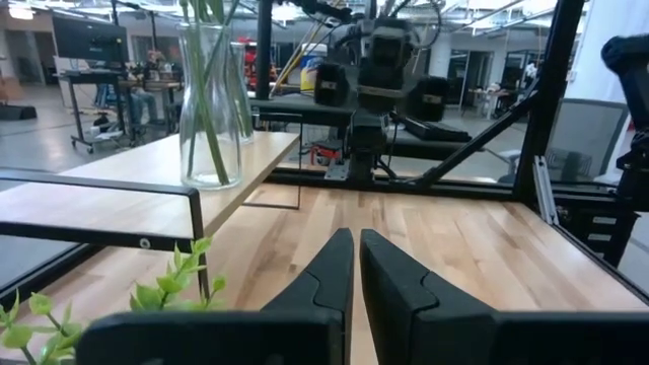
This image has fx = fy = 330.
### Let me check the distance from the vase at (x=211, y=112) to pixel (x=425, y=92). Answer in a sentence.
They're about 30.3 cm apart.

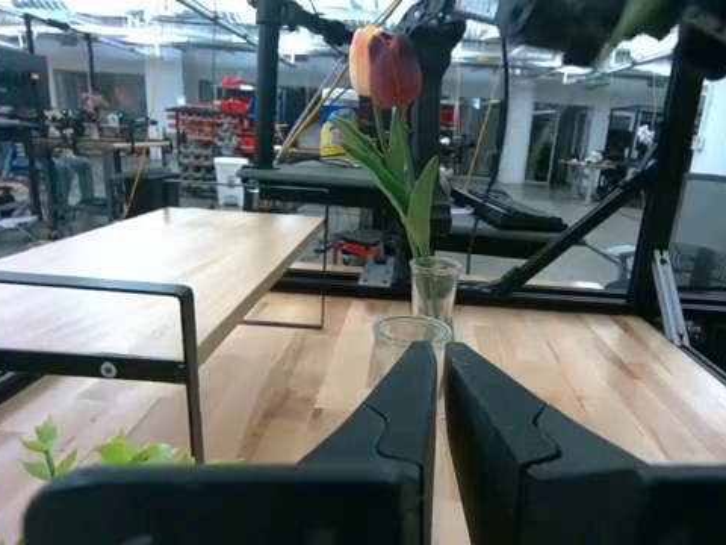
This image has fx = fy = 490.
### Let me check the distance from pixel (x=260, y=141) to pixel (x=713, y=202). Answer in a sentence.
They're about 208.0 cm apart.

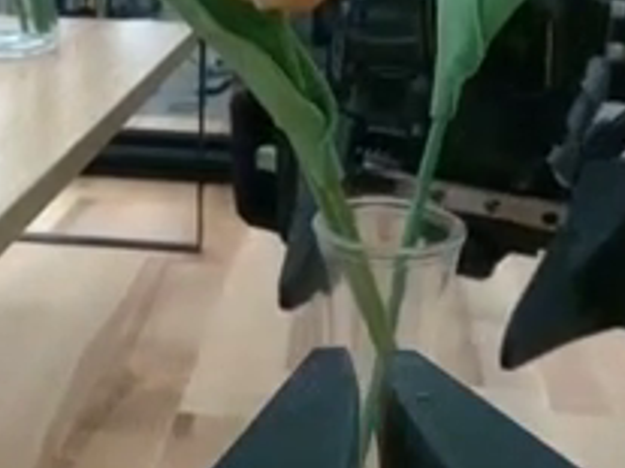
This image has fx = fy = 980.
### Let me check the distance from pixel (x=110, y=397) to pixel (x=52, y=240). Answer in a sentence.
They're about 21.4 cm apart.

